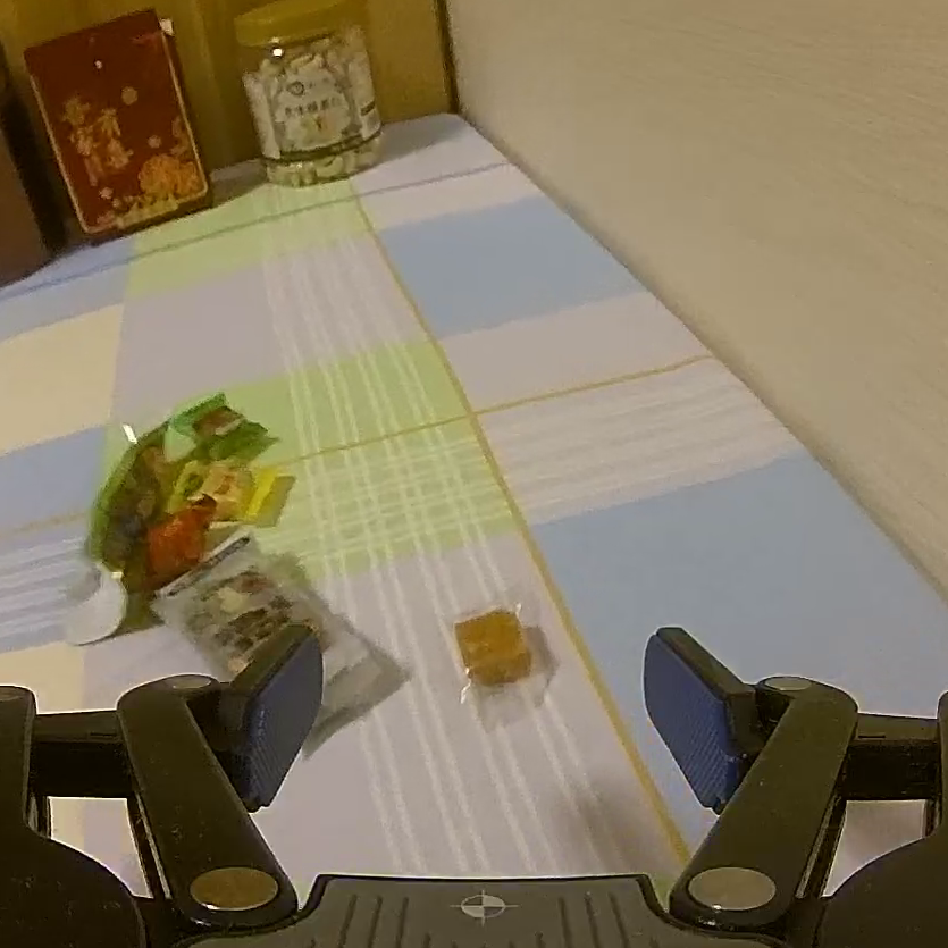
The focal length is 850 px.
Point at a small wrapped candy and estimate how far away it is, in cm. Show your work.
Position in the image: (498, 645)
Edges: (485, 612), (508, 685)
Size in pixels = sqrt((508 - 485)**2 + (685 - 612)**2) = 77 px
Actual size ~ 2.5 cm
Distance from the camera = focal length * actual size / size in pixels = 850 * 2.5 / 77 = 27.6 cm
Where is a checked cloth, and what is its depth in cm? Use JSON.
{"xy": [596, 449], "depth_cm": 35.0}
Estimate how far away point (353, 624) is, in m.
0.29
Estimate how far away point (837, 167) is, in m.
0.26
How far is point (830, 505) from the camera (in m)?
0.30
